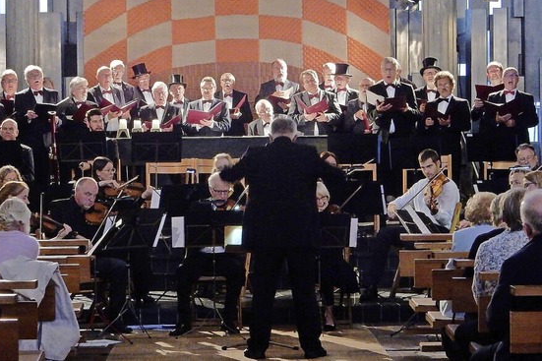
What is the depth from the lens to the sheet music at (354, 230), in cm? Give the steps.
Edges: (354, 217), (352, 247)
Physical size across the view ≈ 21.0 cm
Apparent size = √((354 − 352)² + (247 − 217)²) = 30 px
Focal length ≈ 1740 px
Depth = focal length × physical size ÷ apparent size = 1740 × 21.0 ÷ 30 = 1218.0 cm
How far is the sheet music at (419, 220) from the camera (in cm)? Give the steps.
Edges: (407, 205), (427, 234)
Physical size across the view ≈ 25.4 cm
Apparent size = √((427 − 407)² + (234 − 205)²) = 35 px
Depth = focal length × physical size ÷ apparent size = 1740 × 25.4 ÷ 35 = 1262.7 cm
